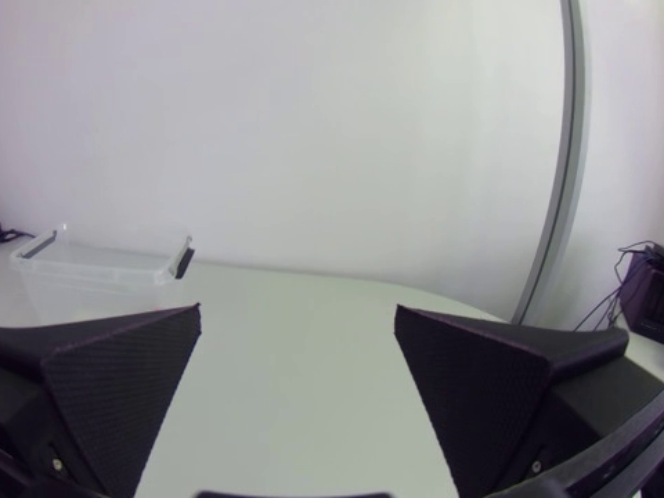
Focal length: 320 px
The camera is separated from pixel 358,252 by 0.810 metres.
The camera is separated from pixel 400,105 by 0.682 metres.
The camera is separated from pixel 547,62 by 0.639 metres.
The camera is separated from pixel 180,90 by 0.627 metres.
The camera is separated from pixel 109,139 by 0.648 metres.
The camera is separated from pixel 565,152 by 0.513 metres.
